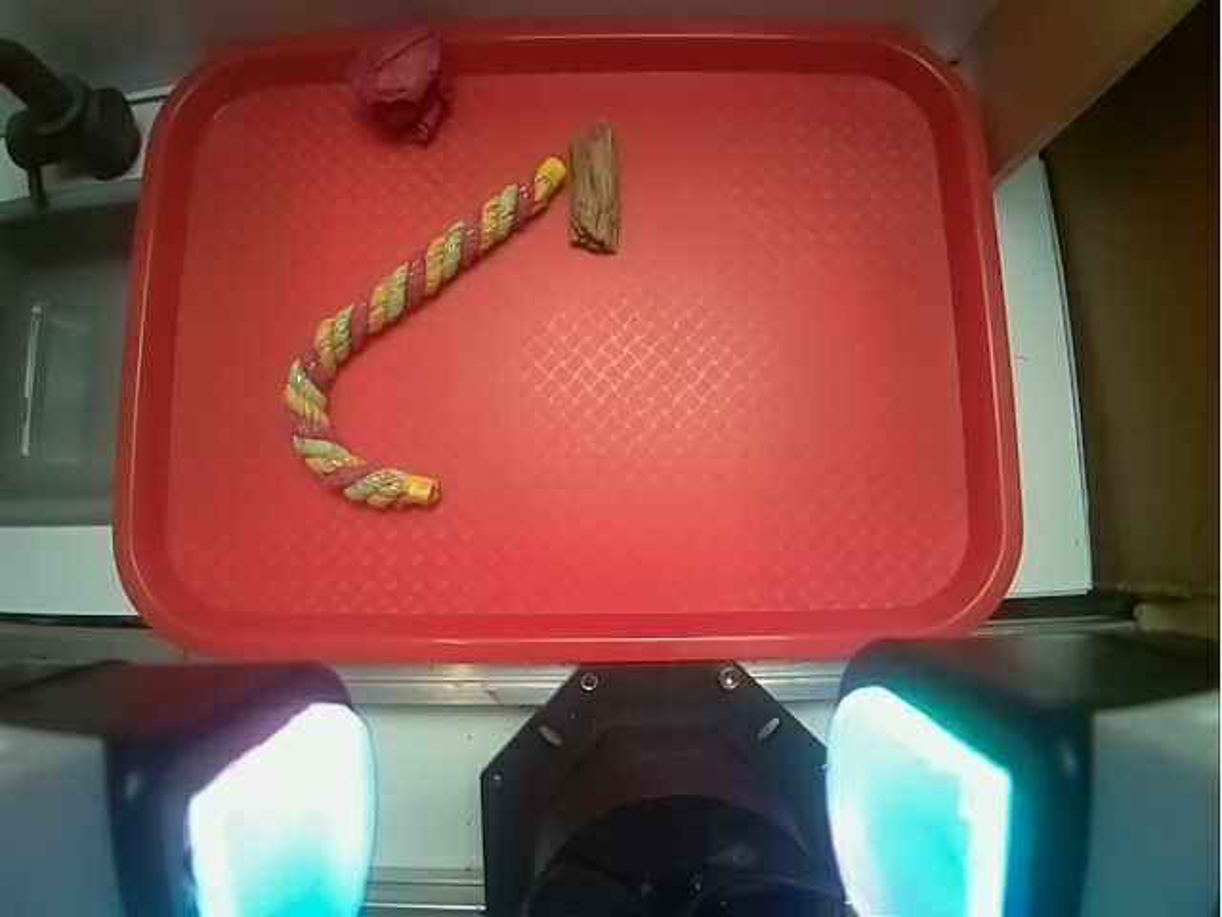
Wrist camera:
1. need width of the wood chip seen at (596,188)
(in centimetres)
Around 2.2cm, I'd say.
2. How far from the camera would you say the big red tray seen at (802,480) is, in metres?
Around 0.286m.
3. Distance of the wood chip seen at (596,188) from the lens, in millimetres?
287mm, roughly.
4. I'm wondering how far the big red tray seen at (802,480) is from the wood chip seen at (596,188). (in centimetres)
It comes to 16.4cm.
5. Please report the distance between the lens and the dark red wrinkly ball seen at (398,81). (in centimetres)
Its depth is about 27.7cm.
